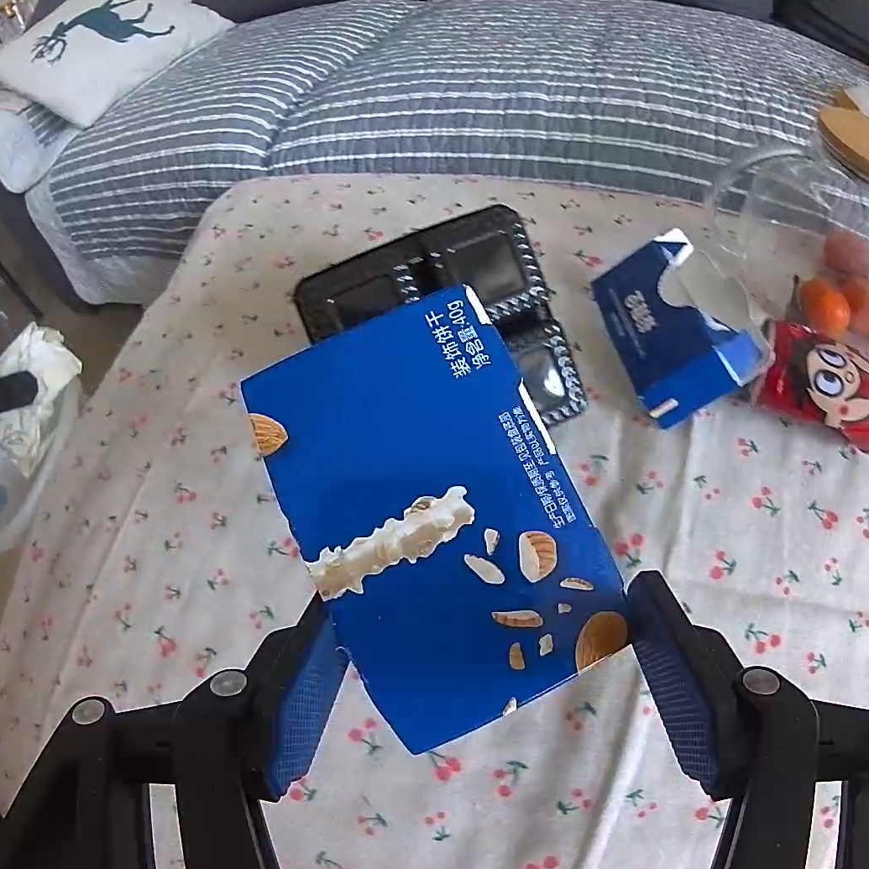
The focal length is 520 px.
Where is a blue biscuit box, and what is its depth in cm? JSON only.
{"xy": [452, 549], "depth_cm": 10.0}
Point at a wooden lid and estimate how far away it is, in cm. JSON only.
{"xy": [862, 143], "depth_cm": 19.5}
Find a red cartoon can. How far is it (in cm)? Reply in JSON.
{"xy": [816, 379], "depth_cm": 21.8}
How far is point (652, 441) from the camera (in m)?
0.258
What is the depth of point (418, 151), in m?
0.392
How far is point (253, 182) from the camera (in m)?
0.410
